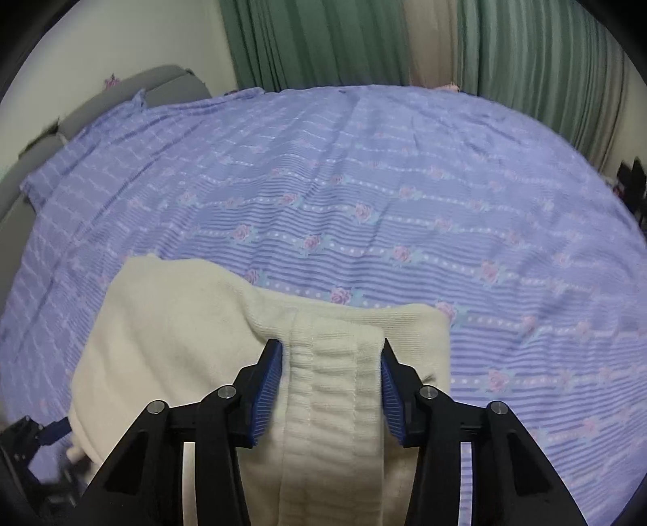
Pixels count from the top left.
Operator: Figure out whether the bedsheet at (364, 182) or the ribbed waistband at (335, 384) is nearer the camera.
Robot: ribbed waistband
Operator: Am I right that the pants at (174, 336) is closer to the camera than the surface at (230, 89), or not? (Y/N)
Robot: Y.
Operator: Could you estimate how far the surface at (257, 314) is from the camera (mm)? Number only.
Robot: 125
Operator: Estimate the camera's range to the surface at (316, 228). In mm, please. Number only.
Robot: 252
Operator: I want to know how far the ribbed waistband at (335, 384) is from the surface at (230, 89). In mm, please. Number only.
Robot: 2467
